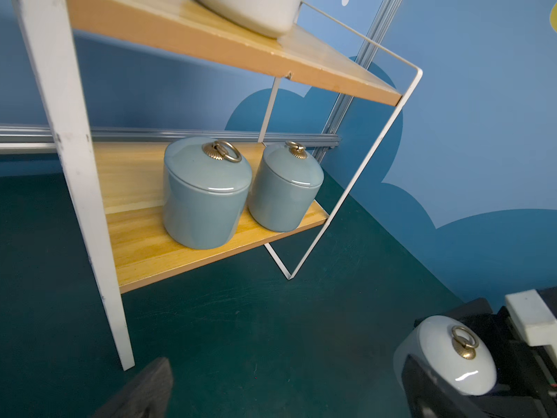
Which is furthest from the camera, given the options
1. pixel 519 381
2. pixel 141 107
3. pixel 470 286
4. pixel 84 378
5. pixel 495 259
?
pixel 470 286

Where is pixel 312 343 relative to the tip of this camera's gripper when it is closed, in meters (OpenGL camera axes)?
(0.053, -0.152, -0.279)

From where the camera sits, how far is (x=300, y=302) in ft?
1.361

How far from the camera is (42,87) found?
0.290 feet

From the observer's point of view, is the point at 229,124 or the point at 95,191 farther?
the point at 229,124

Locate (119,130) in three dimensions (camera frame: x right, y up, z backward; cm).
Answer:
(-28.3, 12.9, -43.6)

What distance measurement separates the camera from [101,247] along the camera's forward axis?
145 mm

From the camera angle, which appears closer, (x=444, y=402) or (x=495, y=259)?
(x=444, y=402)

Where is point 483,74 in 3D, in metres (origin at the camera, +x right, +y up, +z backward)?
(0.483, 0.294, -0.554)

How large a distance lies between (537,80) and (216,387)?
2.650ft

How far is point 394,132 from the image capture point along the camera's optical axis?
2.341ft

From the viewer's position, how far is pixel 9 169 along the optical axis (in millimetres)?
389

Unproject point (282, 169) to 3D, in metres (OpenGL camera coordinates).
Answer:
(0.005, 0.037, -0.242)

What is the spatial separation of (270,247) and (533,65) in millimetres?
661

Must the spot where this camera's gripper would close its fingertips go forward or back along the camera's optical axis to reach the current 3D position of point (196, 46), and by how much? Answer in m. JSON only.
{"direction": "forward", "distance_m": 0.020}

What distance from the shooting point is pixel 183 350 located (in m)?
0.304

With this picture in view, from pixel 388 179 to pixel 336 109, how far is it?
0.951 ft

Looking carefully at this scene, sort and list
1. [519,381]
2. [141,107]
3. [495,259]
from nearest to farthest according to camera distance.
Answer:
[519,381]
[141,107]
[495,259]

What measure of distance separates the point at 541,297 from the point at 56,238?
575 millimetres

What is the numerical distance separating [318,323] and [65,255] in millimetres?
397

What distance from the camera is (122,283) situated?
18.8 cm

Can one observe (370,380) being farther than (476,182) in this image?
No

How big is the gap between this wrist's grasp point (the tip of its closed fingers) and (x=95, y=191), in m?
0.119

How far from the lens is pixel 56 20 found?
8.1 centimetres

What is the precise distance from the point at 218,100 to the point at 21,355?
1.682ft

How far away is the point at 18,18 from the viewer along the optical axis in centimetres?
7.8

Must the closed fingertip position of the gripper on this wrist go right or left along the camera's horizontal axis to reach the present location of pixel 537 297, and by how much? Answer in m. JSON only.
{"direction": "right", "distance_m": 0.225}
